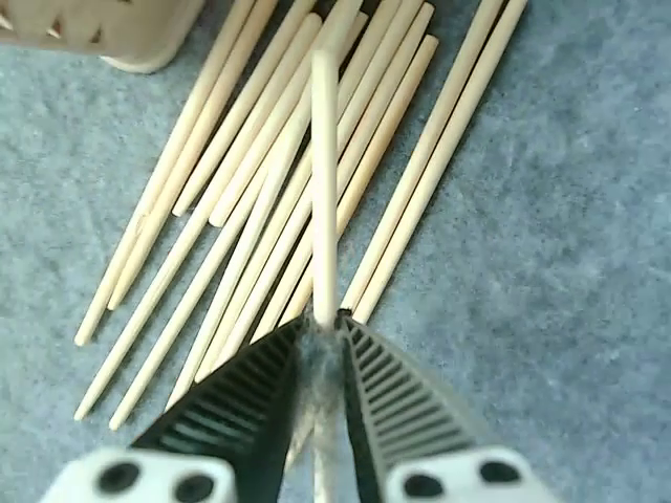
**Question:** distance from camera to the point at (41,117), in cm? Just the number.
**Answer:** 17.9

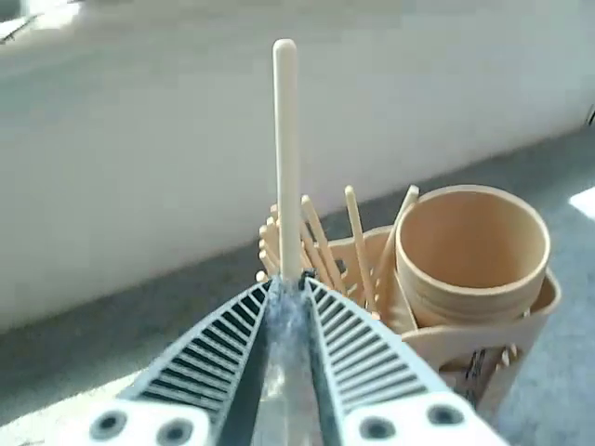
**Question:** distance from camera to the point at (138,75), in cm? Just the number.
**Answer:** 34.5

